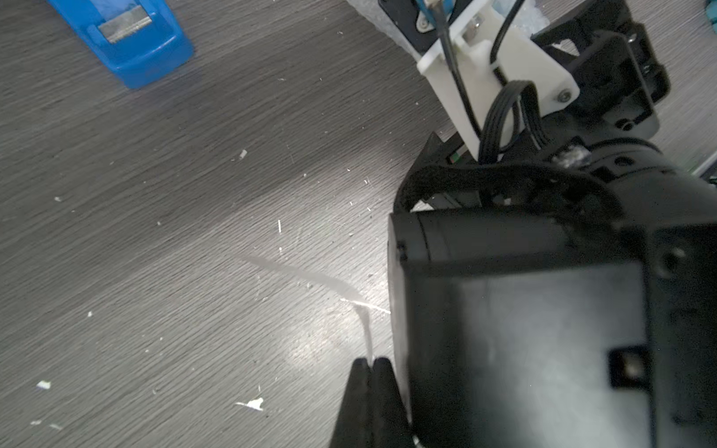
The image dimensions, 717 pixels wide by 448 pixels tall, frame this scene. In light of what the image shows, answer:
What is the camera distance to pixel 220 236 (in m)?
0.221

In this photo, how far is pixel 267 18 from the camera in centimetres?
22.2

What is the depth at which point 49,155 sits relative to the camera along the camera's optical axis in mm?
191

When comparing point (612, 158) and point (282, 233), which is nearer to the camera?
point (612, 158)

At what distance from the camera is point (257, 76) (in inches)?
8.76

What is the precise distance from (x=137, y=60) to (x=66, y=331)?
0.551 ft

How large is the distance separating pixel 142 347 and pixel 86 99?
6.30 inches

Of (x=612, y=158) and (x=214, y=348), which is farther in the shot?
(x=214, y=348)

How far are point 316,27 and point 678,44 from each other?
17.64 inches

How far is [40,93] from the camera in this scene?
0.188 metres

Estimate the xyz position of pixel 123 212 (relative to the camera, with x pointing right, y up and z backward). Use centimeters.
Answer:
(-15.9, 0.8, -20.4)

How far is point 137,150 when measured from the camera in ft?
0.670

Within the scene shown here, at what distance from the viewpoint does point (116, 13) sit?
0.546 ft

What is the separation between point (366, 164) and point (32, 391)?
0.263 meters

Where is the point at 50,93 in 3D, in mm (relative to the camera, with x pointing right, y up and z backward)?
(-196, 78, -190)

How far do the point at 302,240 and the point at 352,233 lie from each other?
0.135 ft

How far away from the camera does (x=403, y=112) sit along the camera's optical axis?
0.256 m

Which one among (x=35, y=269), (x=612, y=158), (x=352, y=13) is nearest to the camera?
(x=612, y=158)

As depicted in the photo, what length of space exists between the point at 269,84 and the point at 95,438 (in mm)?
256

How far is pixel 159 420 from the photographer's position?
0.215 metres

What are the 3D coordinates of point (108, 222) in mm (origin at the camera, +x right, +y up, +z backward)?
(-167, 1, -202)

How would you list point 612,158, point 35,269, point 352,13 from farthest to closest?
1. point 352,13
2. point 35,269
3. point 612,158

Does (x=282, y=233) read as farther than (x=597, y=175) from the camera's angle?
Yes
